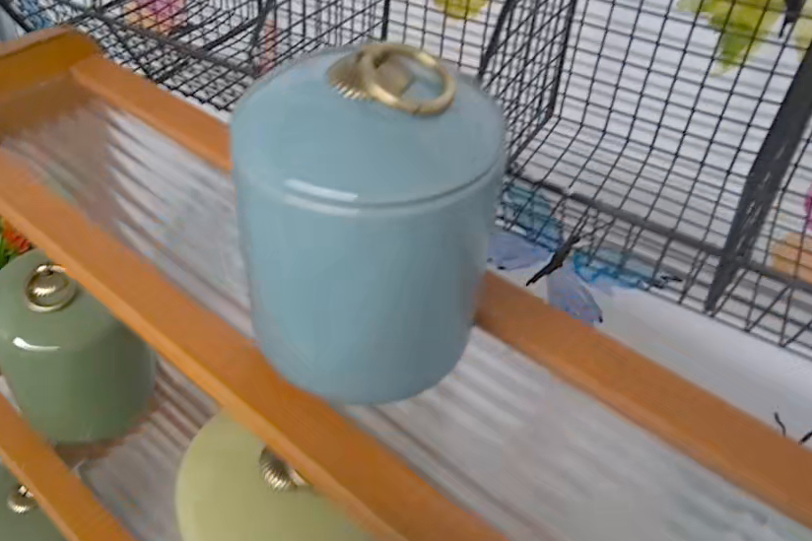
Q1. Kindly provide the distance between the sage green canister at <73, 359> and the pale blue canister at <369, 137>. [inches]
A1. 8.1 inches

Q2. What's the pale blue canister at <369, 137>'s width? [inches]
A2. 2.6 inches

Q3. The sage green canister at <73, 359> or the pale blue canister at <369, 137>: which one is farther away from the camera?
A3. The sage green canister

